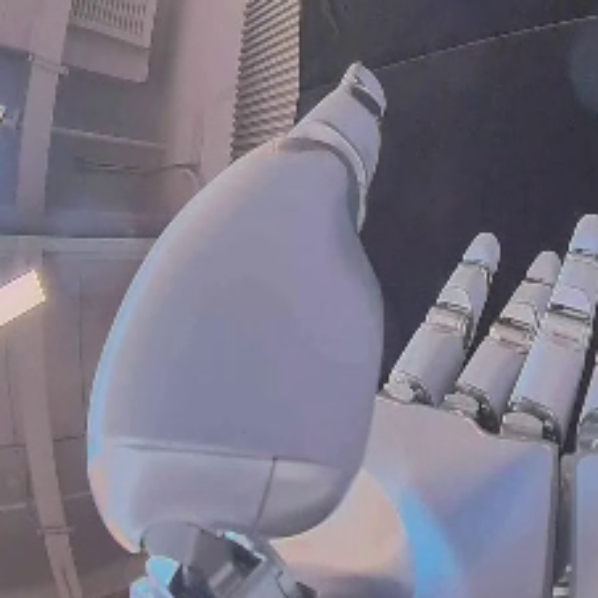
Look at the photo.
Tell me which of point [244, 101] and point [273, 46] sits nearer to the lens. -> Point [273, 46], it seems.
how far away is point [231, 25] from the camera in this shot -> 1.47 metres or so.
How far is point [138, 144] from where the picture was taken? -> Approximately 1.92 metres.
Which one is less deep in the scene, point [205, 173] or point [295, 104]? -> Point [295, 104], I think.
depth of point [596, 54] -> Around 0.40 metres.
